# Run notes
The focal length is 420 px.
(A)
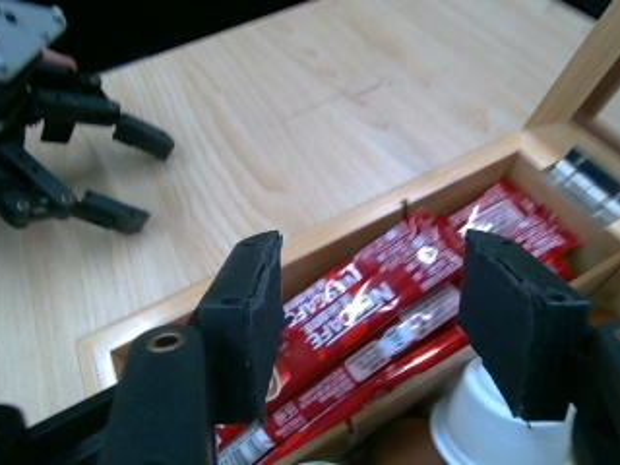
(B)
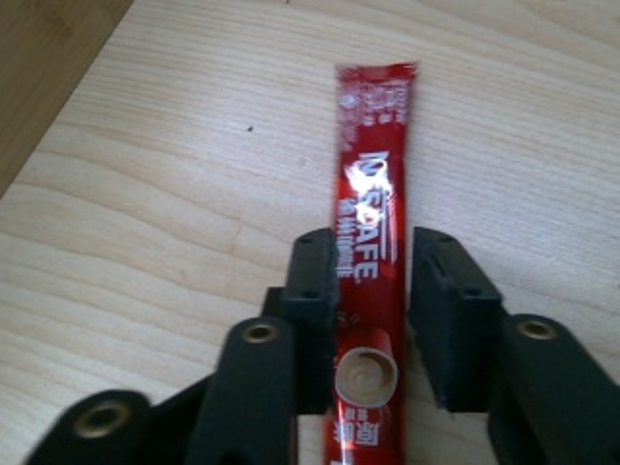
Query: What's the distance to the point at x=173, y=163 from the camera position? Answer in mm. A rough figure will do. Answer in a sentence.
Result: The point at x=173, y=163 lies at roughly 150 millimetres from the camera.
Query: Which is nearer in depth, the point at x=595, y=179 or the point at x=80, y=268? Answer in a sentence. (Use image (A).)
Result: Checking the point at x=595, y=179 against the point at x=80, y=268, the one with less depth is the point at x=595, y=179.
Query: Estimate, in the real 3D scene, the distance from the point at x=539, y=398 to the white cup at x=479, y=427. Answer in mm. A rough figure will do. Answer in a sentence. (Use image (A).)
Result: Measured in 3D, the distance from the point at x=539, y=398 to the white cup at x=479, y=427 is 82 millimetres.
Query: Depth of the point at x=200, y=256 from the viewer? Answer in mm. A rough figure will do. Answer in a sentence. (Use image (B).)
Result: The camera is separated from the point at x=200, y=256 by 136 millimetres.
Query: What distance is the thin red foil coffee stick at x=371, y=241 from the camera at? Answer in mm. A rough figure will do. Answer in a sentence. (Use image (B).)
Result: The z-distance from the camera to the thin red foil coffee stick at x=371, y=241 is 98 millimetres.
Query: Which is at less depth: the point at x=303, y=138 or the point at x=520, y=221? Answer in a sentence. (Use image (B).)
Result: Between the point at x=303, y=138 and the point at x=520, y=221, the one that comes first in depth is the point at x=520, y=221.
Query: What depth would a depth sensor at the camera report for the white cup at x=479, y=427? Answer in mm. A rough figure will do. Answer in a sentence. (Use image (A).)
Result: Looking through the camera, the white cup at x=479, y=427 is about 143 millimetres away.
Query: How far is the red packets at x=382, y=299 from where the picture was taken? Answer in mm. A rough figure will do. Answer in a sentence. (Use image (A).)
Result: The range from the camera to the red packets at x=382, y=299 is 164 millimetres.
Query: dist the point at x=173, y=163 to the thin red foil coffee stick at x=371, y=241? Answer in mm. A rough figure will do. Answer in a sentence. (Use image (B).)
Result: The thin red foil coffee stick at x=371, y=241 lies at a distance from the point at x=173, y=163 of about 85 millimetres.
